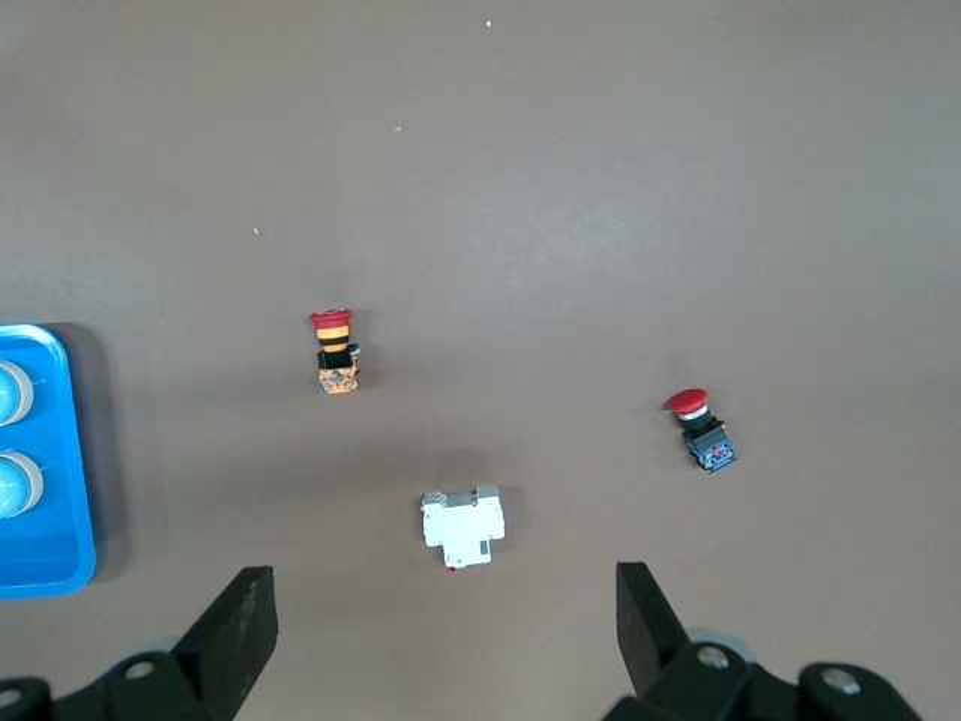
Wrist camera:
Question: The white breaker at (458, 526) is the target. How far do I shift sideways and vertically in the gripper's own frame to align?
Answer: 0.010 meters left, 0.144 meters down

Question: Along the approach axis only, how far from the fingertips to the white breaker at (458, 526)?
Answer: around 0.384 meters

